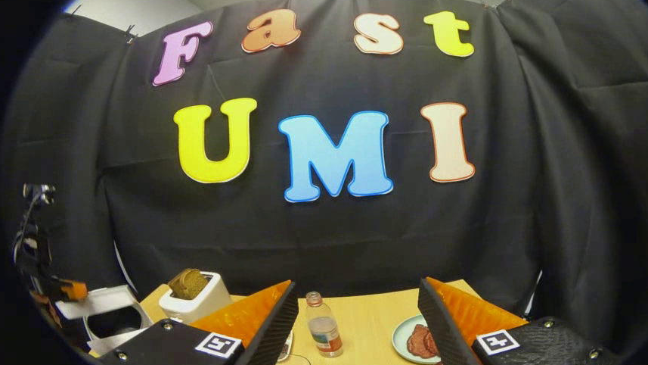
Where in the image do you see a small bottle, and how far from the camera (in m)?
(324, 326), 0.421 m

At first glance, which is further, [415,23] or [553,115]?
[415,23]

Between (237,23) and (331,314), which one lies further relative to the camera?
(237,23)

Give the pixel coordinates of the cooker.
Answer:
[112, 322]

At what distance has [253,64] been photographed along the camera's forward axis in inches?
31.07

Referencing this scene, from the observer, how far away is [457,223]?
2.454 ft

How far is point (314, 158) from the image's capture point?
2.569 feet

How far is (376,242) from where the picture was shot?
2.563 feet

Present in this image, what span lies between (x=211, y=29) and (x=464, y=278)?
1541 mm

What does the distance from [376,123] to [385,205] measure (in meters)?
0.307

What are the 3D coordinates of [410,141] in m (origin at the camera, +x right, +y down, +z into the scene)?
(0.283, -0.156, 0.760)

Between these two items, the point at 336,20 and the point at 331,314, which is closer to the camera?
the point at 331,314

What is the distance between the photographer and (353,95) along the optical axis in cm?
77.3

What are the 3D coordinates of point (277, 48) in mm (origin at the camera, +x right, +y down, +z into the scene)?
(-197, -572, 785)

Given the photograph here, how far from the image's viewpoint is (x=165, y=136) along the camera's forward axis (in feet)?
2.528

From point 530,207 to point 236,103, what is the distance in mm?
1184

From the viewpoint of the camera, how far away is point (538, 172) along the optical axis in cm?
67.2

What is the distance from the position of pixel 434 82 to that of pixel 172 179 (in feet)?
3.440

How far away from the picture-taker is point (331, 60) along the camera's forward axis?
2.546 feet
